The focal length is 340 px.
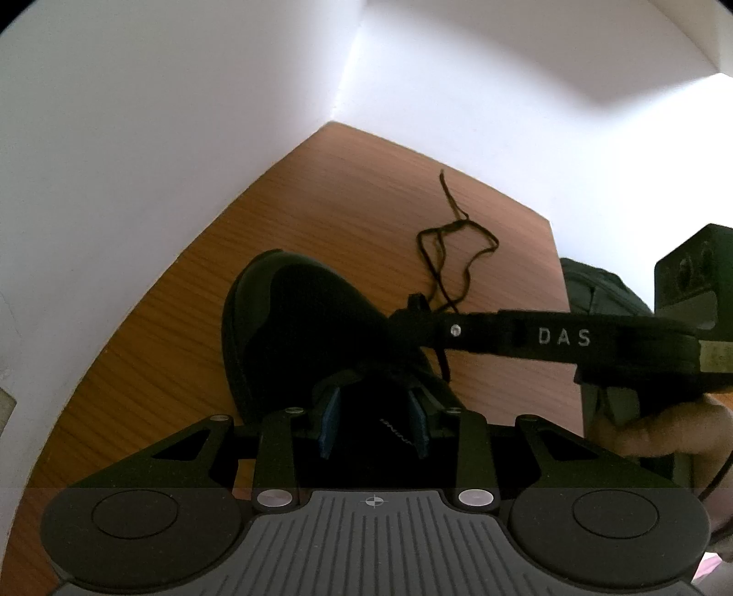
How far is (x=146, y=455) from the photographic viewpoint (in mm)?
63

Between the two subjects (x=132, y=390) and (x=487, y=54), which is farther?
(x=487, y=54)

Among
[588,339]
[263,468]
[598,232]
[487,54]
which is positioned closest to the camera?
[263,468]

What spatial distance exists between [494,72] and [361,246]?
0.348 m

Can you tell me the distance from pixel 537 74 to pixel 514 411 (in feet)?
1.512

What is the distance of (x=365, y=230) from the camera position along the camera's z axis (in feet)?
1.145

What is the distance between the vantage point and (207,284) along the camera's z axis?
0.826ft

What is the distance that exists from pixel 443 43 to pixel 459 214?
0.877 feet

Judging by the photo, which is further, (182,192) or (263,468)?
(182,192)

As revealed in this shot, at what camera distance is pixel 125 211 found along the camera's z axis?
0.552 ft

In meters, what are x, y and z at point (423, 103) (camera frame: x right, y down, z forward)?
(0.073, -0.322, 0.458)

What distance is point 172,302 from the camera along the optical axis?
0.231 metres

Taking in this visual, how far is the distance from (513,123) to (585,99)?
130 mm

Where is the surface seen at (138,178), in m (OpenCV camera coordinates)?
(-0.152, -0.084, 0.166)

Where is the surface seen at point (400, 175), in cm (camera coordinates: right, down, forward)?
(3.2, -18.5, 44.4)

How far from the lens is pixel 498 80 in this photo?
399 millimetres

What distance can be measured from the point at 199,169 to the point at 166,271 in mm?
88

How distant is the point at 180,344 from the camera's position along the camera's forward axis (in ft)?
0.704

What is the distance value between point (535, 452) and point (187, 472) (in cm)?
8.1

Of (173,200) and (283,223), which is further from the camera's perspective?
(283,223)

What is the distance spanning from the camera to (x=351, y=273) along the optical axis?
0.306m

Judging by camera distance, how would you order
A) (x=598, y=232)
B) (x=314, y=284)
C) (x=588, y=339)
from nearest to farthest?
(x=588, y=339)
(x=314, y=284)
(x=598, y=232)

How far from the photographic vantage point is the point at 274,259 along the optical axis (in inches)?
7.03
